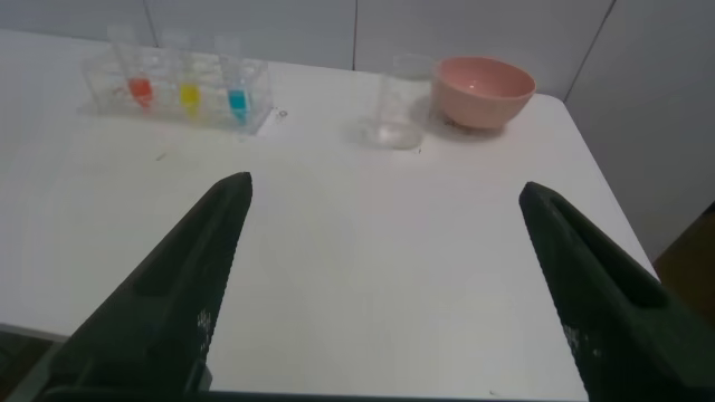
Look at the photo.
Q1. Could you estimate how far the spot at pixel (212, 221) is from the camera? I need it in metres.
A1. The camera is 0.094 m from the spot at pixel (212, 221).

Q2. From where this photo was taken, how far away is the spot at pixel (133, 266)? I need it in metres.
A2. The depth is 0.353 m.

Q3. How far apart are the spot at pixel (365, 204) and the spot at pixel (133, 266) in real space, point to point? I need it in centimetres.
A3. That's roughly 24.8 cm.

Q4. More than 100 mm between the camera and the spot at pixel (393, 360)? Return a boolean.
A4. true

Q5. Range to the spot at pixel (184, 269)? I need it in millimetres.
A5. It's 79 mm away.

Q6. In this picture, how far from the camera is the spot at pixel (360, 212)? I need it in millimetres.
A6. Roughly 415 mm.

